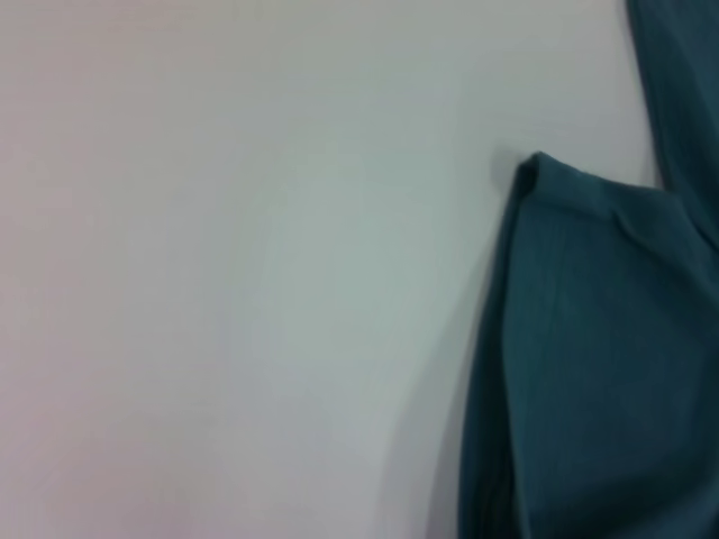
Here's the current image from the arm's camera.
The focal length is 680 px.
1. How far does the camera sit from pixel (226, 370)?
[A] 122 millimeters
[B] 212 millimeters
B
2. How much distance separates the camera from pixel (382, 270)?
[A] 242 millimeters
[B] 134 millimeters
A
3. Does pixel (620, 483) lie beyond 500 millimeters of the camera?
[A] No
[B] Yes
A
4. Pixel (381, 511) and pixel (537, 511): distance?
[A] 29 millimeters
[B] 15 millimeters
[C] 55 millimeters
[D] 103 millimeters
C
